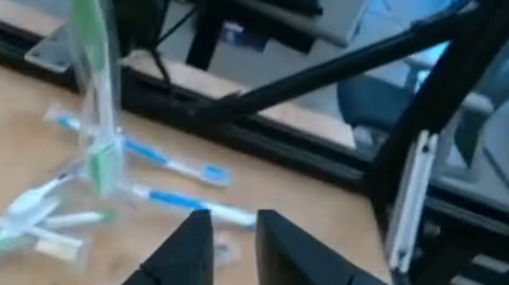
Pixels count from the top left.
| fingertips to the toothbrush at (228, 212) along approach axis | 0.30 metres. |
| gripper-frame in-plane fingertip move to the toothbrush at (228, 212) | 0.03 metres right; 0.16 metres down. |
